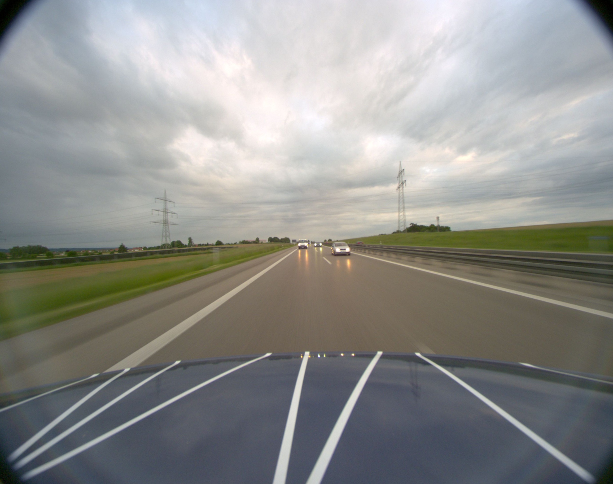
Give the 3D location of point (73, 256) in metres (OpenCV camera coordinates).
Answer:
(-66.91, 3.52, 61.42)

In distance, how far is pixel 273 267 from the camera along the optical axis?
1447 centimetres

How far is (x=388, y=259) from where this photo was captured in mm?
17090

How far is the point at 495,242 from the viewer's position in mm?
30177

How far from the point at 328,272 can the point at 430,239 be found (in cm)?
4658

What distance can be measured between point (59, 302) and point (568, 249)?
34.4 metres

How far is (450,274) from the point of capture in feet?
31.7

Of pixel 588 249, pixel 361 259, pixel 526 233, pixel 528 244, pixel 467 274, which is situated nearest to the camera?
pixel 467 274

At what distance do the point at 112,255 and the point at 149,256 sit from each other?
47.2 ft

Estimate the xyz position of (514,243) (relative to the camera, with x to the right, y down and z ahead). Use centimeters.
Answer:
(2613, -10, 2725)

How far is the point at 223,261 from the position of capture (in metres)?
20.3

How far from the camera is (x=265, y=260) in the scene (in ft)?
66.2

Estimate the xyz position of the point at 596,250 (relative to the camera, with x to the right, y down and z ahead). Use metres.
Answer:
(23.54, 0.52, 17.53)

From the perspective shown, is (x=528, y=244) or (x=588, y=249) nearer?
(x=588, y=249)

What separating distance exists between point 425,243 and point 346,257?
3183 cm

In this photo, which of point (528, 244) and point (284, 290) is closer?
point (284, 290)

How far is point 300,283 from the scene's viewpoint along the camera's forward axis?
8.59 metres

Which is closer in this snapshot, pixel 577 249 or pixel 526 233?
pixel 577 249

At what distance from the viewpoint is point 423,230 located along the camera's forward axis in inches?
2668

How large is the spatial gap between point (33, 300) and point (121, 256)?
8142 cm

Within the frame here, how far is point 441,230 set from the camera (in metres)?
57.6

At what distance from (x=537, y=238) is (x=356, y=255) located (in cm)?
2536

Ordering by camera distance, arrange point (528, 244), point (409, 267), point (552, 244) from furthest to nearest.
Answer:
point (528, 244) > point (552, 244) > point (409, 267)
